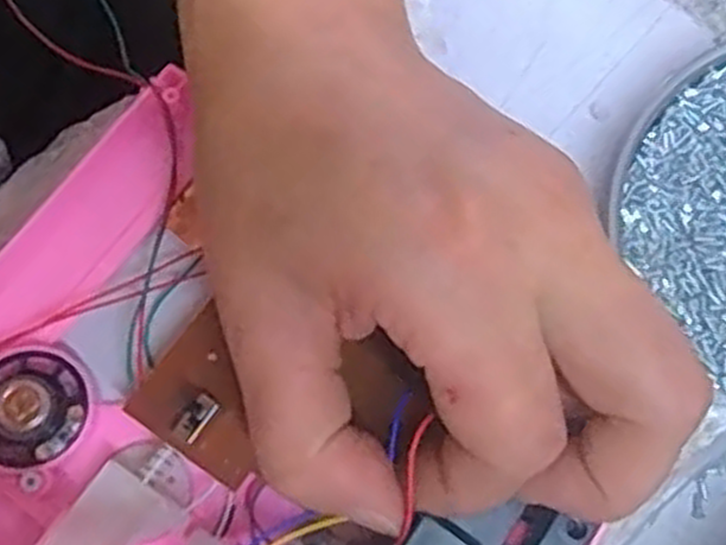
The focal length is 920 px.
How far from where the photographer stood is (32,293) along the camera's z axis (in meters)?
0.250

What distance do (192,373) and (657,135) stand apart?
0.510 feet

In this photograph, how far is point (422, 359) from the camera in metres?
0.171

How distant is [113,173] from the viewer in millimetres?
256

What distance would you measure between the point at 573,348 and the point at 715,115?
137mm

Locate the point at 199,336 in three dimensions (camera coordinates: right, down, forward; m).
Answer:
(-0.041, 0.016, 0.239)

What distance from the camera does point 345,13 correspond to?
211mm

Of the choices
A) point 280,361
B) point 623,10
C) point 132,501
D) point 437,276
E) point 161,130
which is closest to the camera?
point 437,276

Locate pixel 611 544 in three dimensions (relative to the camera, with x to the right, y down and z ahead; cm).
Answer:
(6.2, 6.8, 23.0)

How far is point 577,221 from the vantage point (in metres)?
0.175

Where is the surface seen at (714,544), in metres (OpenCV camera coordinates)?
(0.099, 0.076, 0.254)

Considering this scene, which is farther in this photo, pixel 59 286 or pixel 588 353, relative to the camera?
pixel 59 286

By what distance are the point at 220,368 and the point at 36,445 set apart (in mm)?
47

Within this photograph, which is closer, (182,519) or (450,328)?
(450,328)

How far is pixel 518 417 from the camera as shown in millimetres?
172

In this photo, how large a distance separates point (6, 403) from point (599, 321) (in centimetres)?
14.5

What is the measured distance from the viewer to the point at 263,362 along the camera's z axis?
0.638ft

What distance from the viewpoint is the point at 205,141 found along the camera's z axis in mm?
205

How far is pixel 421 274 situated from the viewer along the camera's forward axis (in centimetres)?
16.4

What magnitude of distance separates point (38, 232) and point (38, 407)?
0.049 m

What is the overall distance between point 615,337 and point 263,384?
0.073 meters

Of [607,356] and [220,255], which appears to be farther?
[220,255]

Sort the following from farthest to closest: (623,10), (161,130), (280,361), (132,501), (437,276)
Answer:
(623,10), (161,130), (132,501), (280,361), (437,276)
